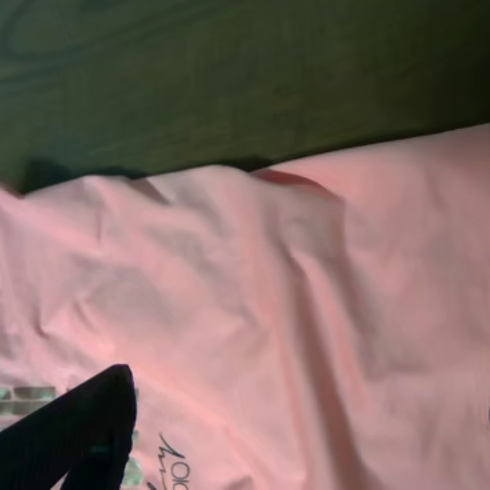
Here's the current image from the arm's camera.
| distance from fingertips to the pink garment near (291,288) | 155 millimeters |
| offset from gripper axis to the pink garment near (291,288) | left by 13 millimeters, then down by 58 millimeters |
